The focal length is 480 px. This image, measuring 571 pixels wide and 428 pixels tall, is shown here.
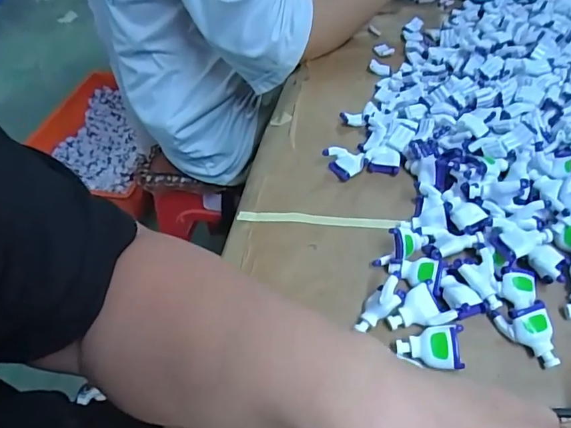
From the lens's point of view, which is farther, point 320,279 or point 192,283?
point 320,279

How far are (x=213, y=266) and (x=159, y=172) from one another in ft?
1.988

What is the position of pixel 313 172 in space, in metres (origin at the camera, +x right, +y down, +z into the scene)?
(0.026, -0.038, 0.442)

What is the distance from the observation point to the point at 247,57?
0.574 m

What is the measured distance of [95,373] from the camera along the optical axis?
0.927 feet

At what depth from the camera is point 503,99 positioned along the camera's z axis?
420 mm

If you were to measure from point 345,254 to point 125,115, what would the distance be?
1567 millimetres

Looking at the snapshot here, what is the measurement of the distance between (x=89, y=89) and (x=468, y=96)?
1.775 meters

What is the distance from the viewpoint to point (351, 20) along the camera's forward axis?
0.593 m

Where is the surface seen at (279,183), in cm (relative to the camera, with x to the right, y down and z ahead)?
(-0.5, -2.8, 43.6)

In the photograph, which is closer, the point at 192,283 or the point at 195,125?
the point at 192,283

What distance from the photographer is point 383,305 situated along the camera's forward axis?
315 mm

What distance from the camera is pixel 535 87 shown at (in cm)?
41.4

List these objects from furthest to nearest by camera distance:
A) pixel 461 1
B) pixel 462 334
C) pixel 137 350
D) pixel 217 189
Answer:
pixel 217 189 > pixel 461 1 > pixel 462 334 > pixel 137 350

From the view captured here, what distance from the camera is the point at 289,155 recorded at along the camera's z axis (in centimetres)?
46.4

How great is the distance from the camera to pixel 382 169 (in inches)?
16.99

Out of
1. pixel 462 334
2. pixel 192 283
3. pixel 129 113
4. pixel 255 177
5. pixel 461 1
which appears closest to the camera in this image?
pixel 192 283

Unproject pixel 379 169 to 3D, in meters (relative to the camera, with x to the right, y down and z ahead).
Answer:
(0.086, -0.041, 0.432)

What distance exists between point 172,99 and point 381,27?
0.329 m

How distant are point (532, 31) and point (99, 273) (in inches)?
18.40

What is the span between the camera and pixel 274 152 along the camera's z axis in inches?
18.39

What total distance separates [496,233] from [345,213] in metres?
0.120

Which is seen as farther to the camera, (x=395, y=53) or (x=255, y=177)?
(x=395, y=53)
